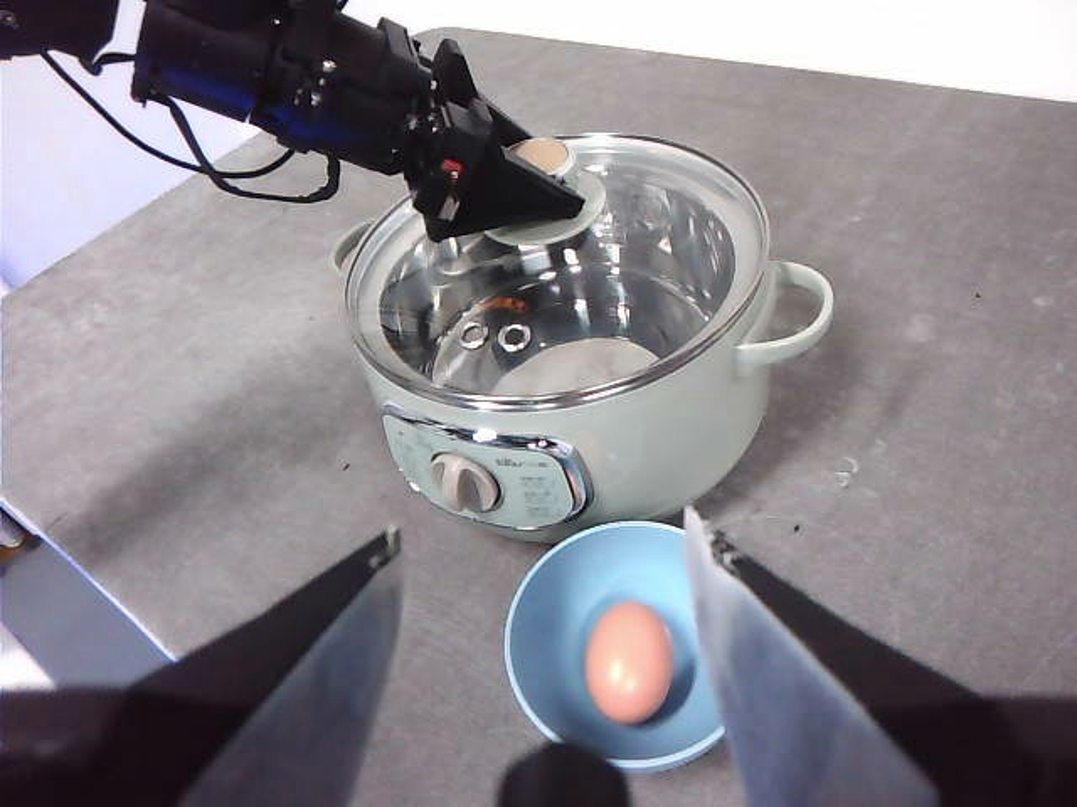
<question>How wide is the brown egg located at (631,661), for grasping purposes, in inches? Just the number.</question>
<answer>1.7</answer>
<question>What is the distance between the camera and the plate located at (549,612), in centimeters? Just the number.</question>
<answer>38.9</answer>
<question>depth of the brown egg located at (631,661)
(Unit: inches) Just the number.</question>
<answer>14.2</answer>
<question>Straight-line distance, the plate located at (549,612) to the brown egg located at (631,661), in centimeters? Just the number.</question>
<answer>5.0</answer>
